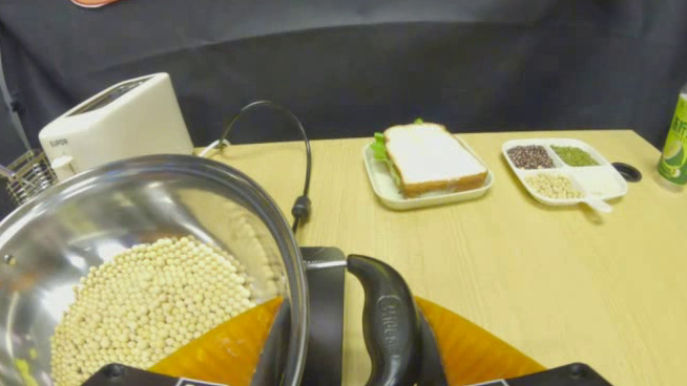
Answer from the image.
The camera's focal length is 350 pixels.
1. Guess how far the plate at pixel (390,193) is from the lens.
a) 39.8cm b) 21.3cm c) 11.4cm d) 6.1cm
a
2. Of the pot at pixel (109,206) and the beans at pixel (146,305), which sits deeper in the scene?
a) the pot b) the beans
a
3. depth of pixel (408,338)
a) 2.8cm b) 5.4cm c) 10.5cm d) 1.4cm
c
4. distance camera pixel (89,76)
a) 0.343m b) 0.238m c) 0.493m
c
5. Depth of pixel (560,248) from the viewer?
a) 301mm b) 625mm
a
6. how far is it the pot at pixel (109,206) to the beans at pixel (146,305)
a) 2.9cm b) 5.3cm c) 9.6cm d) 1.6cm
c
